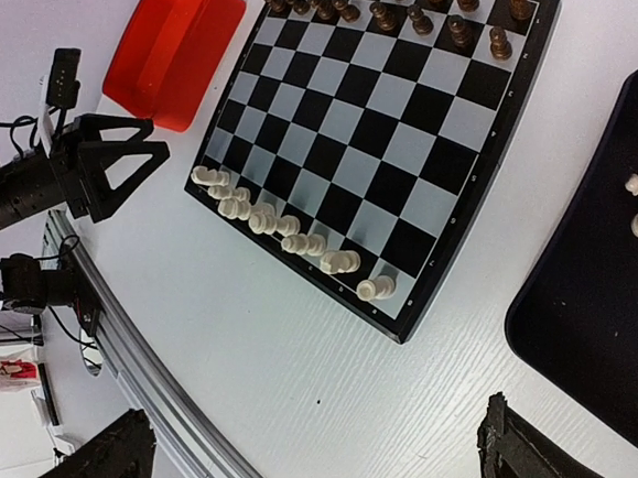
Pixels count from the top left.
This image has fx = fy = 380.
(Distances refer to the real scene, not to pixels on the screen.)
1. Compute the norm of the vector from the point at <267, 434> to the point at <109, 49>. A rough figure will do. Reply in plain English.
The segment joining the point at <267, 434> and the point at <109, 49> has a length of 68 cm.
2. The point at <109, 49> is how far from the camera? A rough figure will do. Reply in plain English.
From the lens, the point at <109, 49> is about 57 cm away.
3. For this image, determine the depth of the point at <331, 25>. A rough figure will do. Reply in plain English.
The range from the camera to the point at <331, 25> is 30 cm.
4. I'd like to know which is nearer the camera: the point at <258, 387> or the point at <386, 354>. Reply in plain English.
Checking the point at <258, 387> against the point at <386, 354>, the one with less depth is the point at <386, 354>.
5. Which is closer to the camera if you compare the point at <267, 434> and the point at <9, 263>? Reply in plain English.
The nearer to the camera, of the point at <267, 434> and the point at <9, 263>, is the point at <267, 434>.
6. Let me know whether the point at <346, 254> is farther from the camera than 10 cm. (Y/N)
Y
